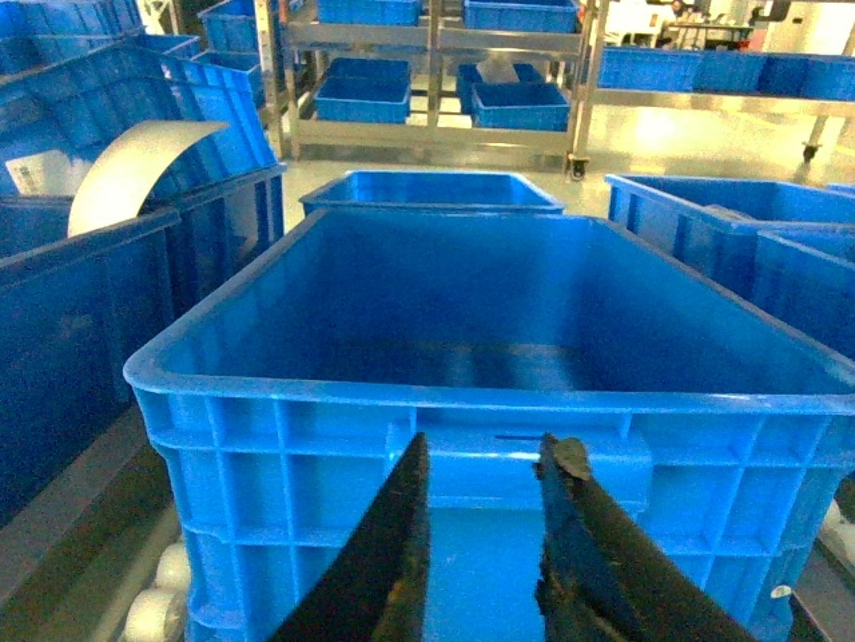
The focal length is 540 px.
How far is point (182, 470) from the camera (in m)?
0.222
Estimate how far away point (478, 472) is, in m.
0.203
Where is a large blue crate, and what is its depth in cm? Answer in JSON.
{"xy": [485, 193], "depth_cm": 101.0}
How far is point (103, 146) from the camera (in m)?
0.584
